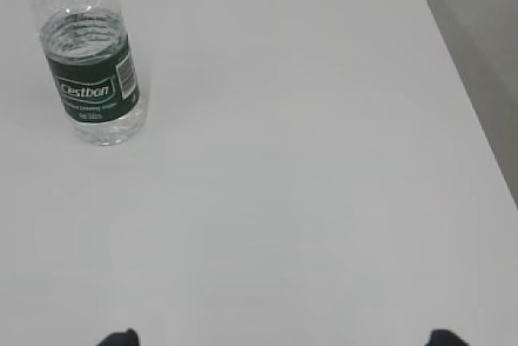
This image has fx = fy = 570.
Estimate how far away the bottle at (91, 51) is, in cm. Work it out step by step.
Actual size: about 5.8 cm
Edges: (48, 63), (128, 42)
Size in the image = sqrt((128 - 48)^2 + (63 - 42)^2) = 83 px
Depth = focal length * actual size / size in the image = 570 * 5.8 / 83 = 39.8 cm
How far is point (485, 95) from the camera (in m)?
0.915
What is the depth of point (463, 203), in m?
0.439
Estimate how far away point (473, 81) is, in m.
0.886
